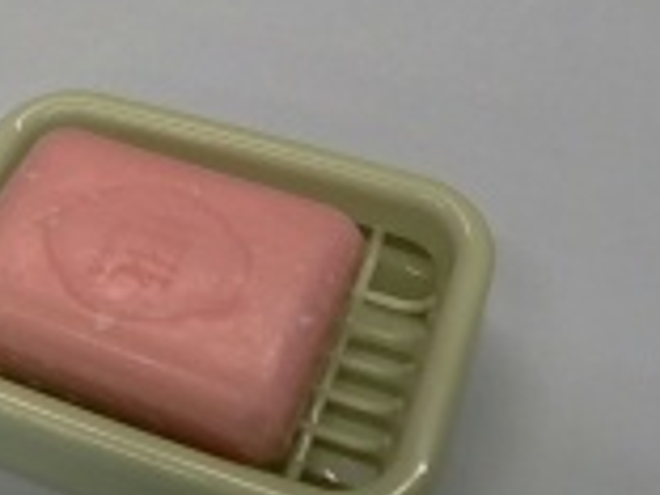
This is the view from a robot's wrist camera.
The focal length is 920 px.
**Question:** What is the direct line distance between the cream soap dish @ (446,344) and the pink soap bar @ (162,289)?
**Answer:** Approx. 5.8 centimetres.

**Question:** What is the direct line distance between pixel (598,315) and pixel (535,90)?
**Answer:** Approx. 7.4 centimetres.

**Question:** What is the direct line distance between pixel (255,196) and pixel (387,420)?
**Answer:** Approx. 5.4 centimetres.

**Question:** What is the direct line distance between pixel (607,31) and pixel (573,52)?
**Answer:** Approx. 1.5 centimetres.

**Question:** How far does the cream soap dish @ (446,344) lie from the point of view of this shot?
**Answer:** Approx. 18.8 centimetres.

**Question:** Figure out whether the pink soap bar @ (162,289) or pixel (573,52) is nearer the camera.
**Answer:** The pink soap bar @ (162,289).

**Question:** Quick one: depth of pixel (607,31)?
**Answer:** Approx. 28.6 centimetres.

